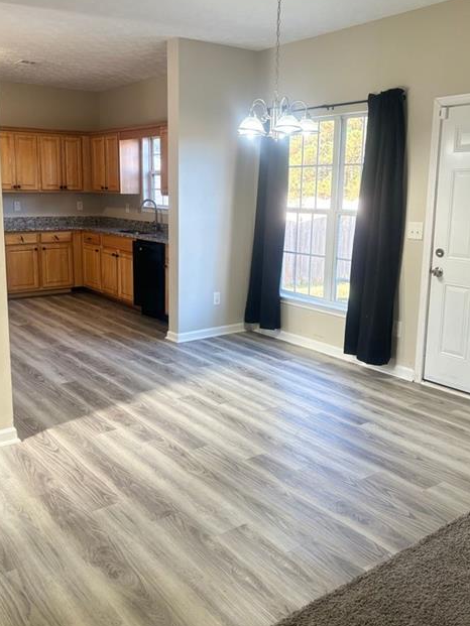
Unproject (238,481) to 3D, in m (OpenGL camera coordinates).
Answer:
(0.02, -0.89, -3.08)

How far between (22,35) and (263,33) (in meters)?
2.16

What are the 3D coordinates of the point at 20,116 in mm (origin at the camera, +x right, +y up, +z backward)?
(-2891, 2652, -7614)

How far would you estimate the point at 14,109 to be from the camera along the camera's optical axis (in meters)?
7.56

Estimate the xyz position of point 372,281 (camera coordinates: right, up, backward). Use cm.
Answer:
(112, 26, -471)

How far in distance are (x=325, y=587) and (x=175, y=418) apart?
176 cm

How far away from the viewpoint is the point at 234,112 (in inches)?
221

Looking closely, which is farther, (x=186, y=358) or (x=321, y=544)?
(x=186, y=358)

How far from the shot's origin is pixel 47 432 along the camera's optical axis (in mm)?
3594

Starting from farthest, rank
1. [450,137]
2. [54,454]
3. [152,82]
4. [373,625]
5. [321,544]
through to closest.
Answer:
[152,82]
[450,137]
[54,454]
[321,544]
[373,625]

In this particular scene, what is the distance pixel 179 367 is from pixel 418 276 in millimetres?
2081

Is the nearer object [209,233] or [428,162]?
[428,162]

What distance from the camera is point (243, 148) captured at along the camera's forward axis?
226 inches

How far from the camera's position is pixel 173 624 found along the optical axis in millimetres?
2085

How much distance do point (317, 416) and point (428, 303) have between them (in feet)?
4.38

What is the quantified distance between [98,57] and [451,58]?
11.8 feet

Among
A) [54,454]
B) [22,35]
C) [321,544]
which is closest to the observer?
[321,544]

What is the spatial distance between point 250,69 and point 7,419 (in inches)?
161

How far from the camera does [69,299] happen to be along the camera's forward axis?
301 inches

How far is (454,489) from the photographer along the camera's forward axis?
3.04 meters

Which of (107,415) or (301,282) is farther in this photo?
(301,282)

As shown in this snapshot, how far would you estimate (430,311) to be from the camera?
14.7ft

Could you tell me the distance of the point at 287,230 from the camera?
18.8 ft
